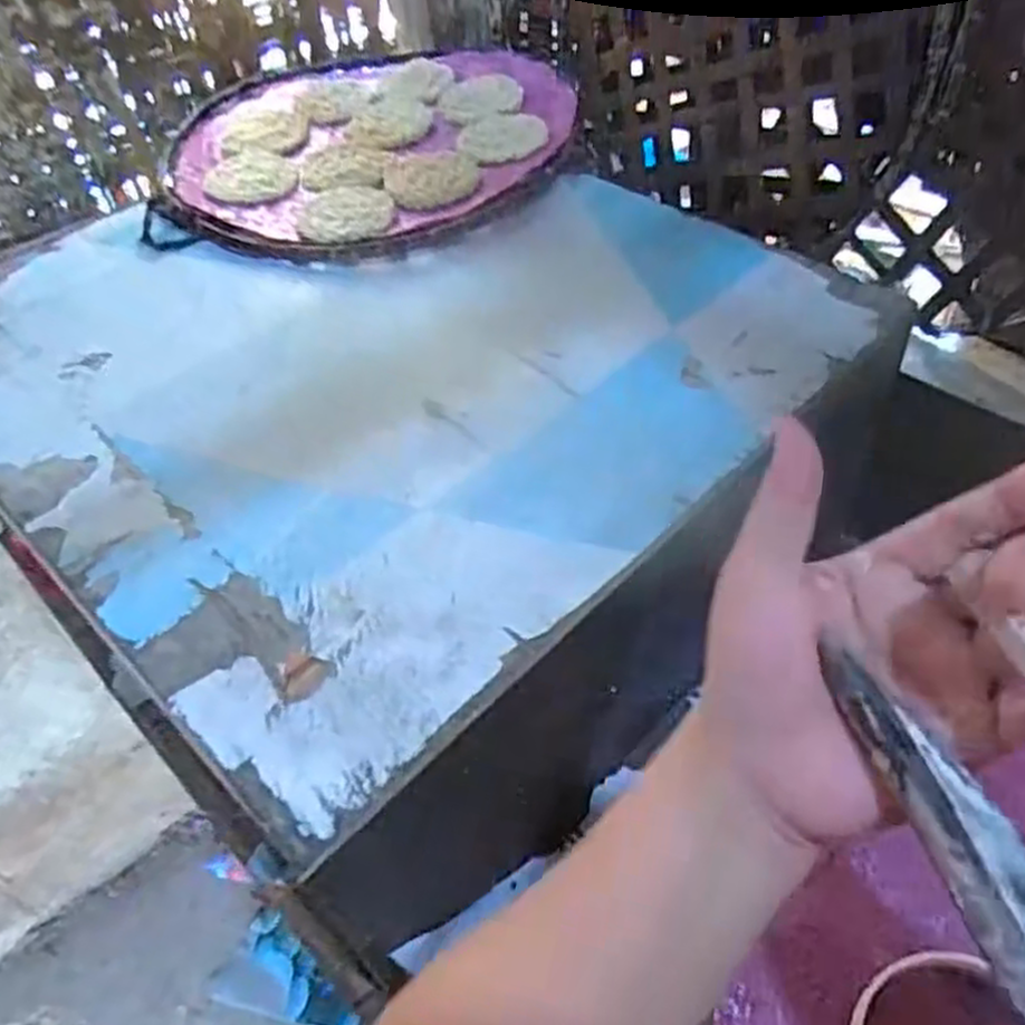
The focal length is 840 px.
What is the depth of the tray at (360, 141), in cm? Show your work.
Edges: (159, 181), (573, 135)
Actual size ≈ 38.5 cm
Size in the image = √((573 - 159)² + (181 - 135)²) = 417 px
Depth = focal length × actual size / size in the image = 840 × 38.5 / 417 = 77.6 cm
